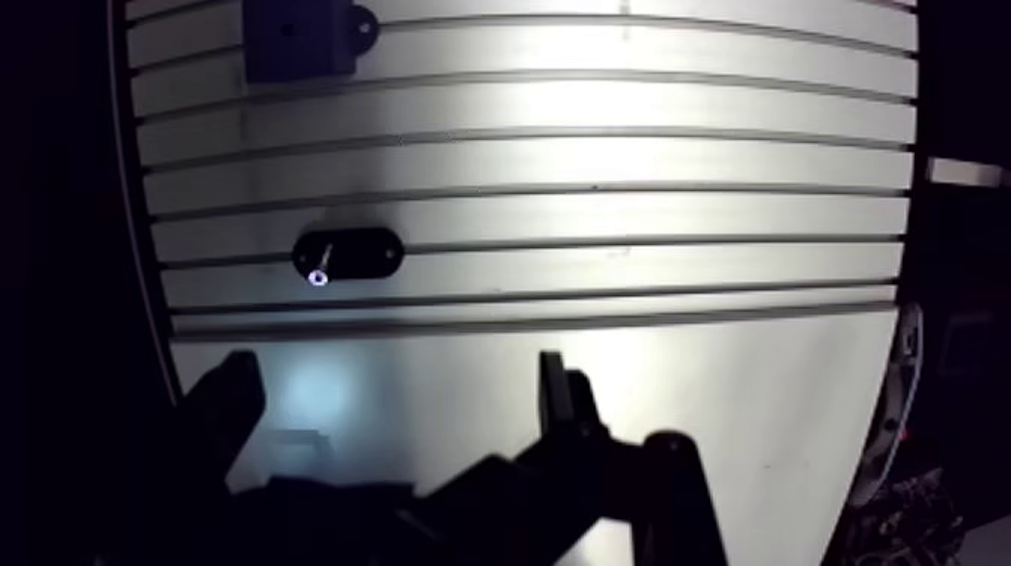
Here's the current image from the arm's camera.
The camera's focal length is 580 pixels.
For a two-finger grasp, how wide is the low black oval holder near 355,252? Tell me briefly. -> Around 4.5 centimeters across.
